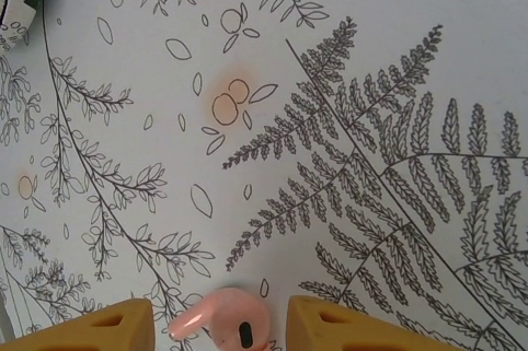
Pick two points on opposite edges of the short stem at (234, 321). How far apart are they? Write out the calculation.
True size ≈ 1.6 cm
Edges: (217, 348), (253, 294)
Size in the image = √((253 - 217)² + (348 - 294)²) = 65 px
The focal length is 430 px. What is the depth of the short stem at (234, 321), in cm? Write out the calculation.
Distance from the camera = focal length × true size / size in the image = 430 × 1.6 / 65 = 10.6 cm
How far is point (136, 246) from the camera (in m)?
0.14
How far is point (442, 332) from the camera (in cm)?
9.2
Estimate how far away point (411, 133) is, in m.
0.10
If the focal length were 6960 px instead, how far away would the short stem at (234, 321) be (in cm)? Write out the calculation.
Distance from the camera = focal length × true size / size in the image = 6960 × 1.6 / 65 = 171.3 cm
